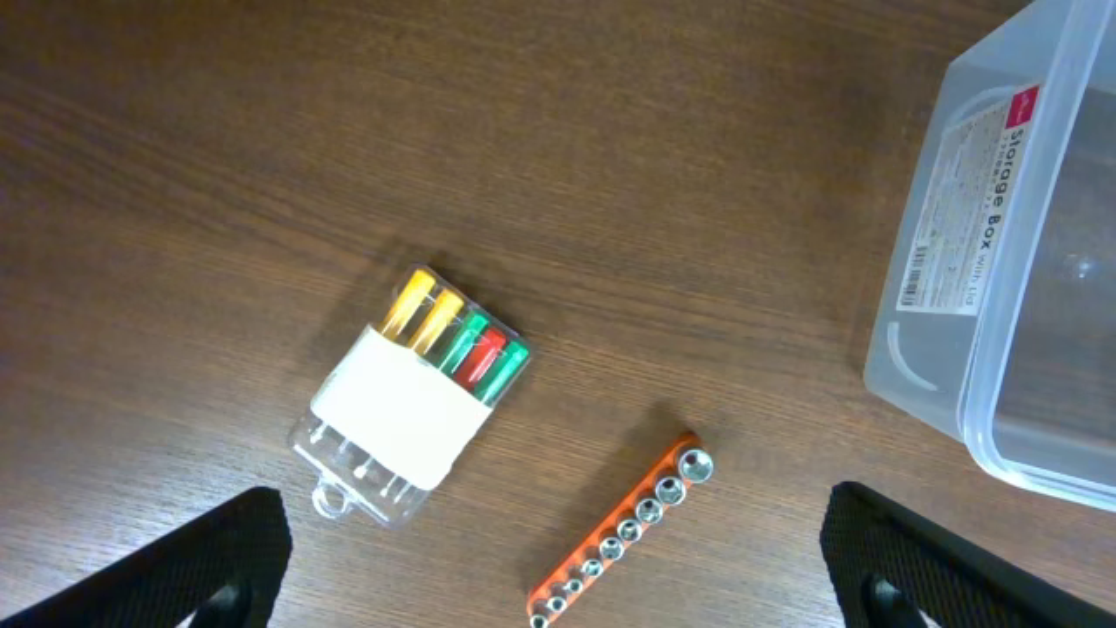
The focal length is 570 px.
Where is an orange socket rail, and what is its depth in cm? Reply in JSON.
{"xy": [551, 587], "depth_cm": 27.5}
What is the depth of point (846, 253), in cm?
27.1
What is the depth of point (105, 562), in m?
0.301
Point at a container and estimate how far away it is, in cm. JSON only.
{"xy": [424, 375], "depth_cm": 25.7}
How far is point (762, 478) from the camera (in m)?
0.278
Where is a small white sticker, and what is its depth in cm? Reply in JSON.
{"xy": [973, 177], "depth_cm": 21.3}
